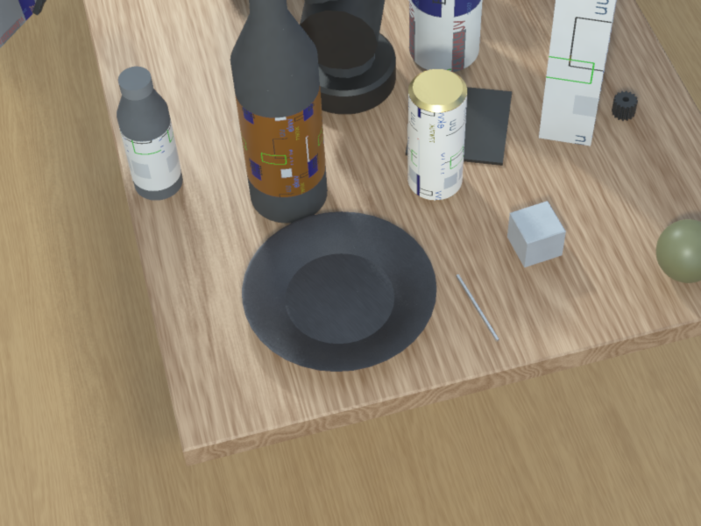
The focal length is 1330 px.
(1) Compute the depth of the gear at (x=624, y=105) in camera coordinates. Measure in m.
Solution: 1.33 meters
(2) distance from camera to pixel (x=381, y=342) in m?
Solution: 1.19 meters
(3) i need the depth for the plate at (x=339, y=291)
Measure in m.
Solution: 1.23 meters
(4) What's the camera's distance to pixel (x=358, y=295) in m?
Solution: 1.23 meters
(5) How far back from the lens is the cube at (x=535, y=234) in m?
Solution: 1.22 meters
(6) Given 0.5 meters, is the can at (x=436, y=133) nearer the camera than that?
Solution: No
